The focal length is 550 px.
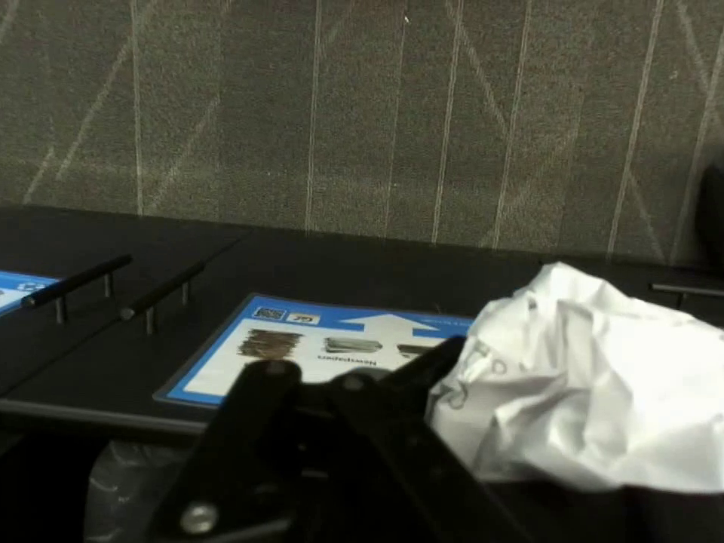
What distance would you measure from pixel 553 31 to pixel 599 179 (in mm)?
253

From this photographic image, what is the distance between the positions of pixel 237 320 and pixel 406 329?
155mm

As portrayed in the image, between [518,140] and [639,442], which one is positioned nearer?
[639,442]

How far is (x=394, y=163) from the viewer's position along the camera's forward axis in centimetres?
95.3

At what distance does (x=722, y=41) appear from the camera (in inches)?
34.18

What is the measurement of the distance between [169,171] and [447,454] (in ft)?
3.240

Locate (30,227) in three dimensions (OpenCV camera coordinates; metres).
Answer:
(-0.473, -0.063, 0.798)

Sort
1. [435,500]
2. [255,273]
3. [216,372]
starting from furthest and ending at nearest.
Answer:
[255,273] > [216,372] > [435,500]

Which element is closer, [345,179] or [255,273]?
[255,273]

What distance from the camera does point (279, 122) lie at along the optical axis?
0.952m

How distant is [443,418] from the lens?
0.389ft

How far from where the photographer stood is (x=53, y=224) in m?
0.834

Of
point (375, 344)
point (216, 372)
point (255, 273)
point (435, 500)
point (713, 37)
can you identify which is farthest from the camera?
point (713, 37)

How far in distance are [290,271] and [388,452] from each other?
59.3 cm

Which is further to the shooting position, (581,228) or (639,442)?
(581,228)

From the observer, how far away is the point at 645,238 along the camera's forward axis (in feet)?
3.119

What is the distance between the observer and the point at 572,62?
0.893 m

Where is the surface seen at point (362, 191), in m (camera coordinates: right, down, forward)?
(0.001, -0.139, 0.969)

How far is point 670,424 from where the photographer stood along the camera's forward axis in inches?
3.86

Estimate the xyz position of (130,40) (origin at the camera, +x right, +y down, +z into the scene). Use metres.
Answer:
(-0.389, -0.390, 0.941)

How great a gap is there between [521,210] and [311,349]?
618mm

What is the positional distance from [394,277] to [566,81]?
1.571ft

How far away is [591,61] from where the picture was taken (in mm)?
891
